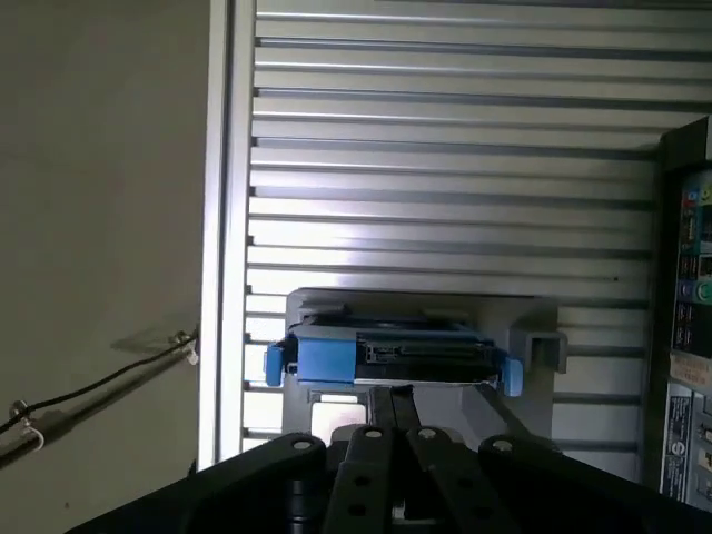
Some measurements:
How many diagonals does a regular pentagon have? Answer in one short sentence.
A regular pentagon has five diagonals.

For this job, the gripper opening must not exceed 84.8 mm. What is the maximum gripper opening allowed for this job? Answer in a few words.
84.8 mm

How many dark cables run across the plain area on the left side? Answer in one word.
One

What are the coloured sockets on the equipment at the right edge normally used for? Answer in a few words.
Plugging in cables

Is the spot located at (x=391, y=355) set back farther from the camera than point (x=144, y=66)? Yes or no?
no

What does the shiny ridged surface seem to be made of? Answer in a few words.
Metal, probably aluminium

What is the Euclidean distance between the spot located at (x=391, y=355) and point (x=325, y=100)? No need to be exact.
24 cm

